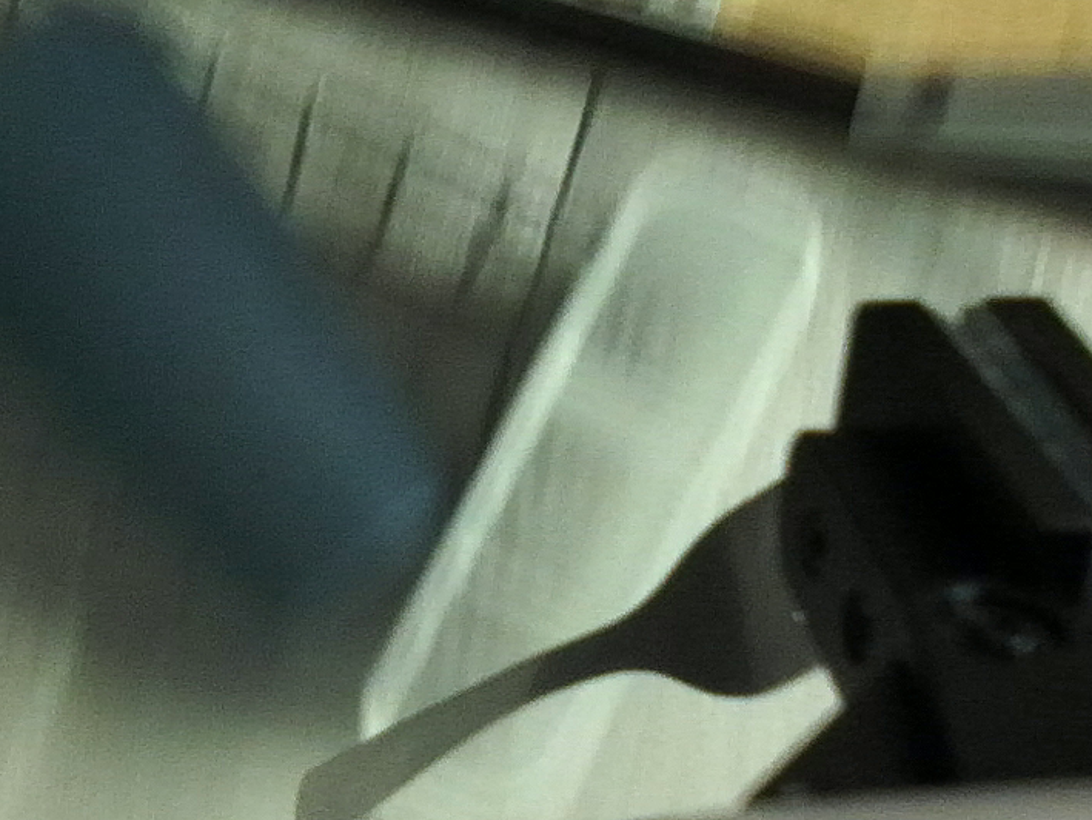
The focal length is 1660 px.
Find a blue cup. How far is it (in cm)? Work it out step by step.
Position in the image: (173, 332)
Edges: (74, 418), (290, 228)
Size in pixels = √((290 − 74)² + (418 − 228)²) = 288 px
True size ≈ 6.5 cm
Distance = focal length × true size ÷ size in pixels = 1660 × 6.5 ÷ 288 = 37.5 cm
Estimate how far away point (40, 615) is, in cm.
44.8
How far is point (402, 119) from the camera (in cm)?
46.8
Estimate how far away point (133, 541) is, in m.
0.45
